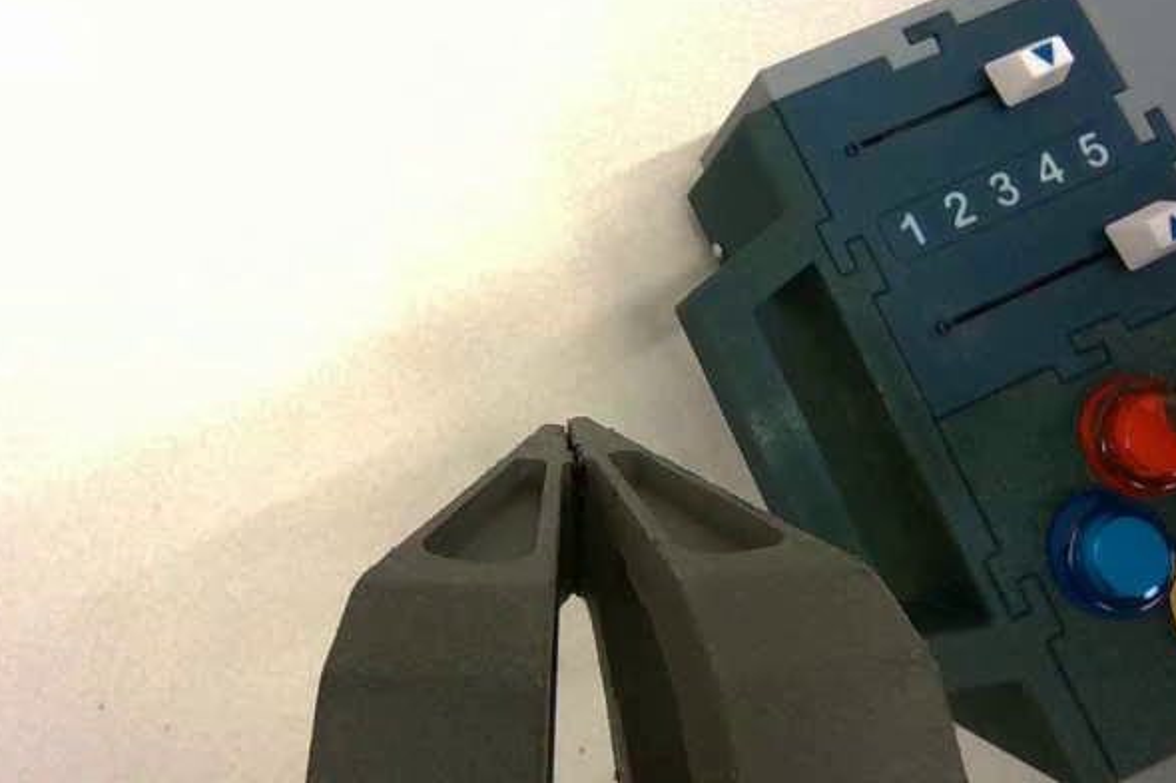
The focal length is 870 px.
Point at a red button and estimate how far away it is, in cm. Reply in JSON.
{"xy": [1143, 455], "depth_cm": 22.3}
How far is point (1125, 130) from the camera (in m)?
0.25
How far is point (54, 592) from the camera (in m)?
0.30
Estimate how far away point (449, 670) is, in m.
0.07
